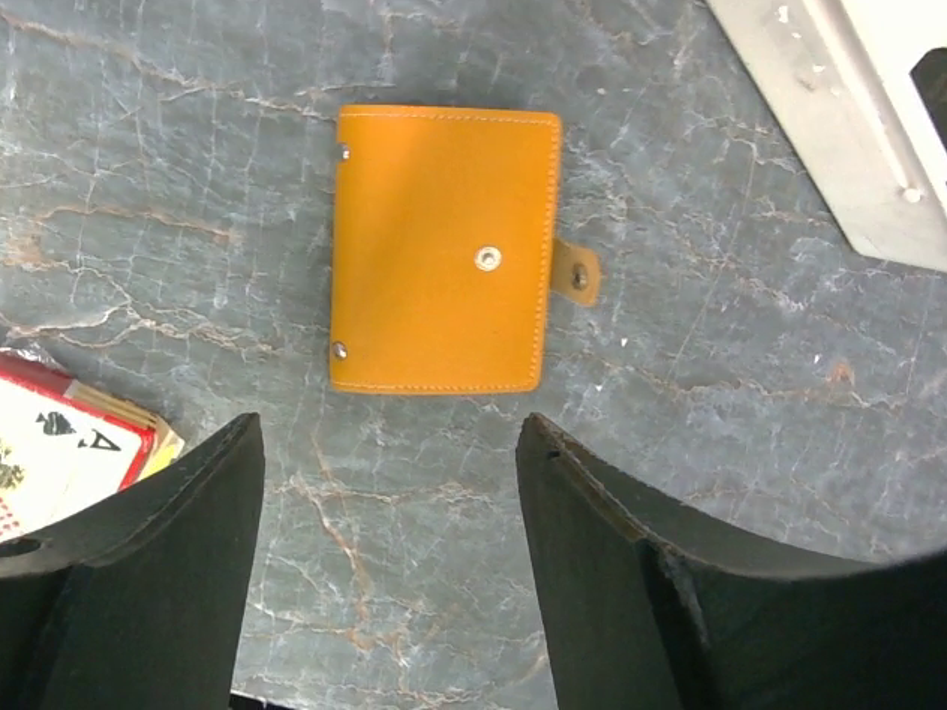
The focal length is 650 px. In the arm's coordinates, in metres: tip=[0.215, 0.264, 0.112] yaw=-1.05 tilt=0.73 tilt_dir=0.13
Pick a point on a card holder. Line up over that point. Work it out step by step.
Card holder: at (447, 253)
Going straight down, the gripper lands at: (303, 336)
Gap right in the picture ~ 0.048 m
Gap up in the picture ~ 0.032 m
Picture right, in the arm's axes = (cos(yaw), sin(yaw)) = (cos(-1.05), sin(-1.05)) = (0.498, -0.867)
Picture up, in the arm's axes = (-sin(yaw), cos(yaw)) = (0.867, 0.498)
Move = gap right * picture right + gap up * picture up = 0.048 * (0.498, -0.867) + 0.032 * (0.867, 0.498) = (0.052, -0.026) m
Goal = tip + move = (0.215, 0.264) + (0.052, -0.026) = (0.267, 0.238) m
Length of the move = sqrt(0.052**2 + (-0.026)**2) = 0.058 m
Already lined up (within 0.02 m)? 0.058 >= 0.02, so no
